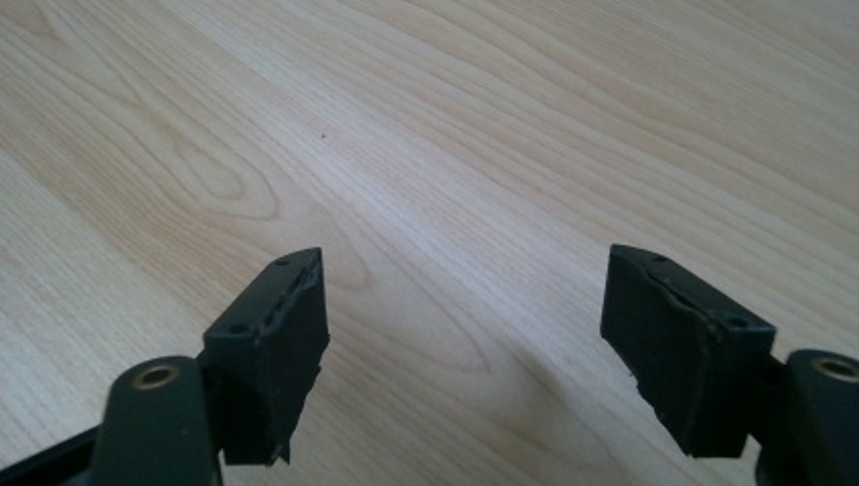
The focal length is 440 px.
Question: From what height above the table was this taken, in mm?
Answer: 117 mm

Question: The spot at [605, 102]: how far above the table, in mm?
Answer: 0 mm

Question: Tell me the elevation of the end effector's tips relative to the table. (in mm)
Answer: 16 mm

